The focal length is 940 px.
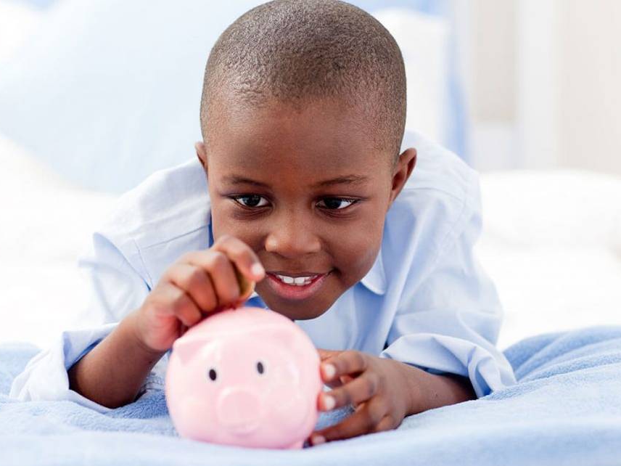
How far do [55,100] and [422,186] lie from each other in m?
1.24

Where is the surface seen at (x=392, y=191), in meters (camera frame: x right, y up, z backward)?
(0.11, 0.05, -1.21)

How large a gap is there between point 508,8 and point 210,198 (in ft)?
7.36

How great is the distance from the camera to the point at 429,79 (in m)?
2.43

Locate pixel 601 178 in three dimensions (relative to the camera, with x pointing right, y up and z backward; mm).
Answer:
(697, 131, -2245)

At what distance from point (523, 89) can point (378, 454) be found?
2552 millimetres

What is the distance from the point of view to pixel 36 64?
228 centimetres

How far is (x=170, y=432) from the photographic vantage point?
876mm

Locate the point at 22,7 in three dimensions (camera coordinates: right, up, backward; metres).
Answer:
(-0.82, 0.64, -2.65)

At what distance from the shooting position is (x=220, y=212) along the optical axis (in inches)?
41.5

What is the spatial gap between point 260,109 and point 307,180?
0.09m

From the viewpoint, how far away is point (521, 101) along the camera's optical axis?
3.11 m

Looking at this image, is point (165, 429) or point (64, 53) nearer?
point (165, 429)

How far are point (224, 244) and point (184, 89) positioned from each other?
1.47 meters

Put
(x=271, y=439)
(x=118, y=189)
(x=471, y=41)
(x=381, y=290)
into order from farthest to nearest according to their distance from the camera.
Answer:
(x=471, y=41), (x=118, y=189), (x=381, y=290), (x=271, y=439)

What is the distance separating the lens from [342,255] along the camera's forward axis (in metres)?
1.06

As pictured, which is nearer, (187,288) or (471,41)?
(187,288)

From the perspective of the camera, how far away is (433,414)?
0.96 meters

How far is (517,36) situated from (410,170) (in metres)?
2.06

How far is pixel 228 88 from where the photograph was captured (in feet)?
3.40

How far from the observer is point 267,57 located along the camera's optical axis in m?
1.01

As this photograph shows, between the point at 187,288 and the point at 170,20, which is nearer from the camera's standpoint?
the point at 187,288

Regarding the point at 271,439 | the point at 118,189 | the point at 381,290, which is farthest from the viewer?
the point at 118,189
